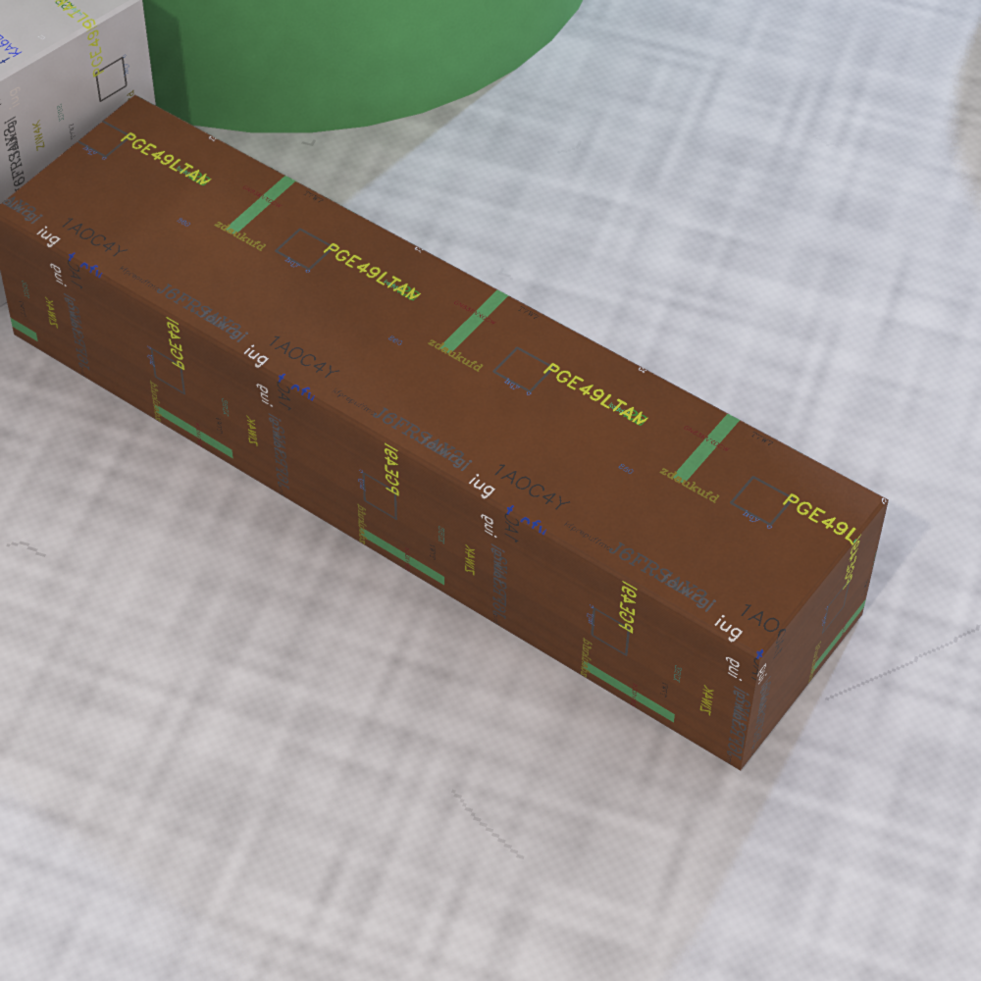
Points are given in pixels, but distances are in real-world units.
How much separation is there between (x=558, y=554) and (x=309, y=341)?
72 millimetres

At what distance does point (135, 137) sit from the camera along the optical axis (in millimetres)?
529

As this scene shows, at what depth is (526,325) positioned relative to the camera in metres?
0.495

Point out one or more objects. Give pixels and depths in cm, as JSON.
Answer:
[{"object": "box", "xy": [444, 425], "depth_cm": 47.8}]

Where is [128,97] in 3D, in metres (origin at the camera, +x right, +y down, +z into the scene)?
(-0.082, -0.089, 0.540)

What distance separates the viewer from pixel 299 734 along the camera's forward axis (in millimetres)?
479

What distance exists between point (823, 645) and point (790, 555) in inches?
1.23

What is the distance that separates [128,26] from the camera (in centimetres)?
52.7

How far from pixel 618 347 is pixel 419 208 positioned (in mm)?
64

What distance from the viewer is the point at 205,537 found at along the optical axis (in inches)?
20.07

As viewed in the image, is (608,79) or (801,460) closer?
(801,460)

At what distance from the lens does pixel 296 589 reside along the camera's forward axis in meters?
0.501

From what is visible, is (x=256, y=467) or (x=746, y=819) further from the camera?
(x=256, y=467)

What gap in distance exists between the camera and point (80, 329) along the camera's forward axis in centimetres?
52.3

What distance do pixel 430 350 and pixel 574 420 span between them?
0.034 metres

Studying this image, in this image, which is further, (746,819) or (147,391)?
(147,391)

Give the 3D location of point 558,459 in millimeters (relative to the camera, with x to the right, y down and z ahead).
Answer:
(13, -6, 472)

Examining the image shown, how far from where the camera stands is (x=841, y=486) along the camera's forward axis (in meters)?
0.469
